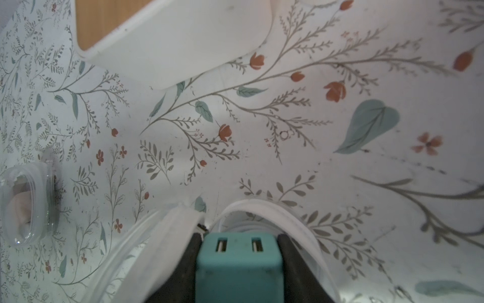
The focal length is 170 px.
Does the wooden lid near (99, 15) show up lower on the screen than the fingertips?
No

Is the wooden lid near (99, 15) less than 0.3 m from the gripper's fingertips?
Yes

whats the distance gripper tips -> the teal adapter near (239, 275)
Roughly 2.5 cm

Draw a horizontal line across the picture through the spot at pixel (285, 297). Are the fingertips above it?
Yes

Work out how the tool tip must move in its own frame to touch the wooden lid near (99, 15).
Left by 8.6 cm, up by 11.0 cm and forward by 6.2 cm

